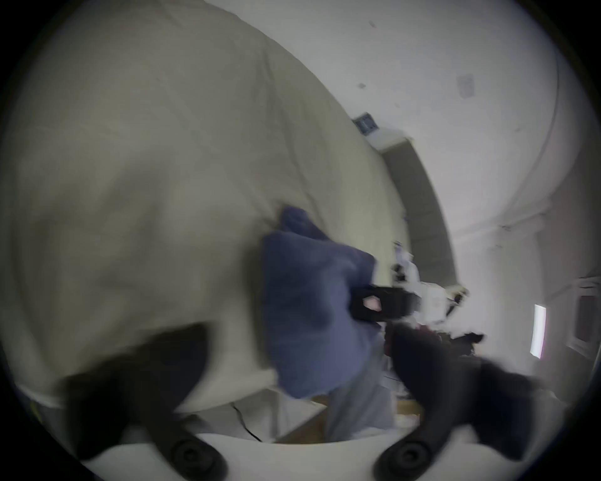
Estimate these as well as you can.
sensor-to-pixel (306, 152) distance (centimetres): 30.9
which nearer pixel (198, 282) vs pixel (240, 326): pixel (198, 282)
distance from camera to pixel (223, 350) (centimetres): 11.2
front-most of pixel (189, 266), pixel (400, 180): pixel (189, 266)
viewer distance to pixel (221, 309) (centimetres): 12.1
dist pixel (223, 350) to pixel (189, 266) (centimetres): 6.9
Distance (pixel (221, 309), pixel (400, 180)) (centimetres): 133.8
